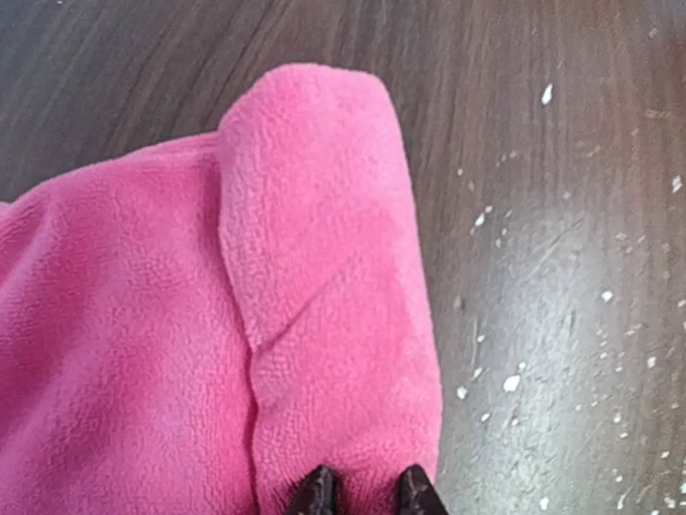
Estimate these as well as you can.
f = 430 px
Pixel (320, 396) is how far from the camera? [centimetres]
approx. 9.2 centimetres
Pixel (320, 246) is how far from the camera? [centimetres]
approx. 9.7 centimetres
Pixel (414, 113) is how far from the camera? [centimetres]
approx. 13.5 centimetres
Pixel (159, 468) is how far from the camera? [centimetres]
approx. 9.1 centimetres
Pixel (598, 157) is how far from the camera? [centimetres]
approx. 13.3 centimetres
